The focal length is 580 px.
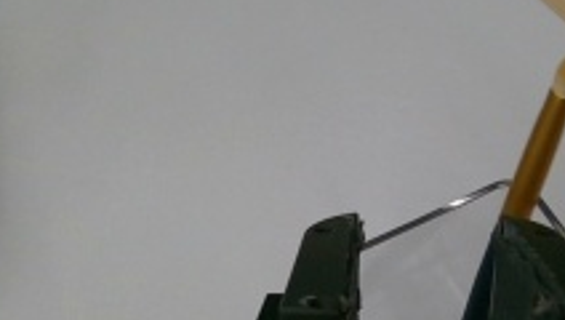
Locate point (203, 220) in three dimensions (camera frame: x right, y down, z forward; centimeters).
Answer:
(-3.6, 2.9, 28.5)

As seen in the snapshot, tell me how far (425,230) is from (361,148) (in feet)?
0.503

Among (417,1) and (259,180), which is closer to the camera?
(259,180)

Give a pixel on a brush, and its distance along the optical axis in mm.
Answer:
[537,153], 123 mm

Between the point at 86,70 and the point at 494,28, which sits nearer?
the point at 494,28

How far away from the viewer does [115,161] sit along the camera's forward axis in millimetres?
324

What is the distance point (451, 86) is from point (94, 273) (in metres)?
0.199

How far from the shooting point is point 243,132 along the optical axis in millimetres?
315

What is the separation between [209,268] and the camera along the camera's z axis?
267mm

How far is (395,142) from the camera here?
28.6 cm

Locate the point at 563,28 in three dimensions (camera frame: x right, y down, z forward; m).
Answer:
(0.156, -0.074, 0.309)

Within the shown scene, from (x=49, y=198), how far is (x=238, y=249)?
11.2 cm

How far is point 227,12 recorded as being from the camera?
0.384 metres

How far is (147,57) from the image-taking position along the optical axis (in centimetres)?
37.3

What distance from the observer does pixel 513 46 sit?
0.308 metres

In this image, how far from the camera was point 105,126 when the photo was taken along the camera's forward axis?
343 mm

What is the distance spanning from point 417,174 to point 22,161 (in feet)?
0.708

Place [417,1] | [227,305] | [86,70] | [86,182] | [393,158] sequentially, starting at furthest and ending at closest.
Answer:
[86,70]
[417,1]
[86,182]
[393,158]
[227,305]
